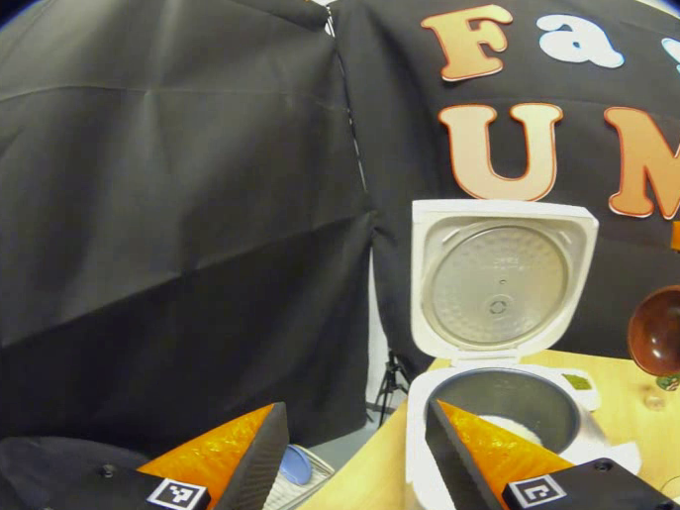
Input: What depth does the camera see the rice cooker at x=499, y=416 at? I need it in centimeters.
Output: 41.4 cm.
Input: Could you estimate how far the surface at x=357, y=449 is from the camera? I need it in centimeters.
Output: 127.0 cm.
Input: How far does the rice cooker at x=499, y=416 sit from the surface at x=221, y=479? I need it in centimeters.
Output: 50.9 cm.
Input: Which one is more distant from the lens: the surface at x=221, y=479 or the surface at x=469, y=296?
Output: The surface at x=469, y=296.
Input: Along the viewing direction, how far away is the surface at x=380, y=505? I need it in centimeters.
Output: 32.8 cm.
